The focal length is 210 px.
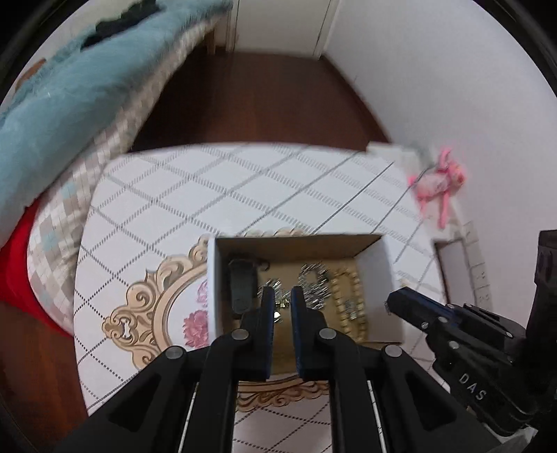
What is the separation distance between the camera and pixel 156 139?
840 mm

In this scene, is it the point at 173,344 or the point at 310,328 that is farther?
the point at 173,344

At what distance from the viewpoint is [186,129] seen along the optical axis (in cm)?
89.5

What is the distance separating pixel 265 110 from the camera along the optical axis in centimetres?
103.6

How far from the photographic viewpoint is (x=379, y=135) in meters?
1.079

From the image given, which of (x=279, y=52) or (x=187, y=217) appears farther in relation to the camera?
(x=279, y=52)

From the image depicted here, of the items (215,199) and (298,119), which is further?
(298,119)

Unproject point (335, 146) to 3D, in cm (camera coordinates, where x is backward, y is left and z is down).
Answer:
(-101.8, -28.4, -46.9)

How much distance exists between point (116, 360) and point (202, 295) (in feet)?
0.483

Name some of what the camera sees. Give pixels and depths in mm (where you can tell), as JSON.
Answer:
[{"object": "tablecloth", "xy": [216, 195], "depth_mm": 273}, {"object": "beaded bracelet", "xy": [349, 299]}, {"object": "open cardboard box", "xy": [369, 275], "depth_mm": 233}, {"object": "black clip", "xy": [241, 285], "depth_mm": 182}]

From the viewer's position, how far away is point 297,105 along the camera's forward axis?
111.2 centimetres

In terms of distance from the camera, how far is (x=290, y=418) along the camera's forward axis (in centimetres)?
17.9

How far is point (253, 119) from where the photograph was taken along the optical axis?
0.991 m

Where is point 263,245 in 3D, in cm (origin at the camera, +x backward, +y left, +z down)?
(-20.1, 1.6, 0.9)

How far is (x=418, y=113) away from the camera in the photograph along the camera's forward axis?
0.737 meters

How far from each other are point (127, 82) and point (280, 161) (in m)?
0.378

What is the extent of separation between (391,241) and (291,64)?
1.833 meters

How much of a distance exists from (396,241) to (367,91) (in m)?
1.316
